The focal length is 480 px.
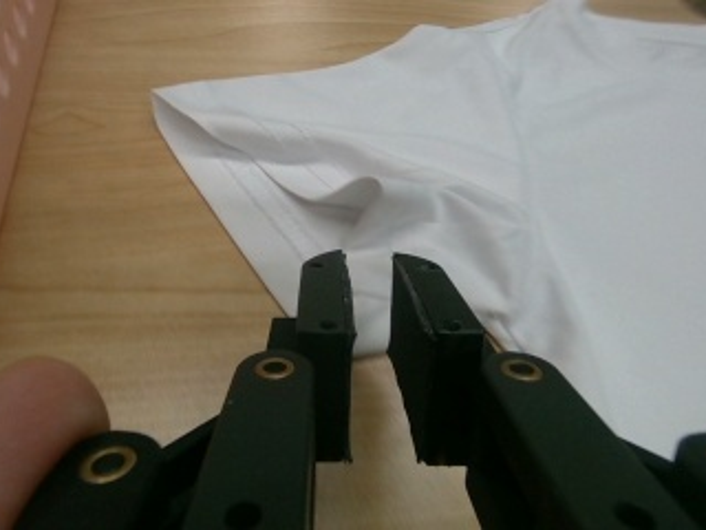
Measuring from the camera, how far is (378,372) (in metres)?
0.113

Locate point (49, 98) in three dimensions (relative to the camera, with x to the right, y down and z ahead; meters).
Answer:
(-0.103, -0.057, 0.156)

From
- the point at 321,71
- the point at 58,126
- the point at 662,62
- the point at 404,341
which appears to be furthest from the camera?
the point at 662,62

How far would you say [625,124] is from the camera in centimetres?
20.3

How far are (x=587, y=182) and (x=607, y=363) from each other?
0.073 metres

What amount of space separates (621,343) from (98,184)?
157 millimetres

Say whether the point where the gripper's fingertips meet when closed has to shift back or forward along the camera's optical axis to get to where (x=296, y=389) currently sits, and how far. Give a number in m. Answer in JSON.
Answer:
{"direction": "back", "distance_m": 0.049}

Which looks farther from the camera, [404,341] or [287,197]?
[287,197]

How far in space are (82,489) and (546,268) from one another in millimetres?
130

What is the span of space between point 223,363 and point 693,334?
0.133 m

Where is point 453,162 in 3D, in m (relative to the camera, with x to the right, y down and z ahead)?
(0.035, -0.036, 0.170)

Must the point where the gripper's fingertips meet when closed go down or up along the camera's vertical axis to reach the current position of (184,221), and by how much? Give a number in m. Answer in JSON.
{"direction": "up", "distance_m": 0.020}

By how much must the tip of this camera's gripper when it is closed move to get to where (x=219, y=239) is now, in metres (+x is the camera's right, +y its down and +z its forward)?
(-0.041, -0.015, 0.020)

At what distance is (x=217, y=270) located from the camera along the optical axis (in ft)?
0.420

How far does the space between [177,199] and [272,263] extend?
3.6cm

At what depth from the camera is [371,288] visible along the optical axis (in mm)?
118

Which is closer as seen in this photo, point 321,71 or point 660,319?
point 660,319

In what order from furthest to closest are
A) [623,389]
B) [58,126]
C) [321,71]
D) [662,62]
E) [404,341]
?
[662,62] > [321,71] > [58,126] > [623,389] > [404,341]

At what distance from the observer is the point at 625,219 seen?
6.61 inches

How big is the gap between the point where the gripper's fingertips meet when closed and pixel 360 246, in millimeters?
21

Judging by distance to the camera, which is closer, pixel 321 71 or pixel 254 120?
pixel 254 120

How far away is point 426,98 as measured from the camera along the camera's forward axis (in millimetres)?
191

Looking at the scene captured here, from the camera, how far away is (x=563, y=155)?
0.184 meters

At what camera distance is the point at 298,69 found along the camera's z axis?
189 mm

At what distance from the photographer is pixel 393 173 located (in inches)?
6.17

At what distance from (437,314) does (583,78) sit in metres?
0.191

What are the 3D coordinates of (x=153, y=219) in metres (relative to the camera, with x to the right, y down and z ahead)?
(-0.057, -0.013, 0.134)
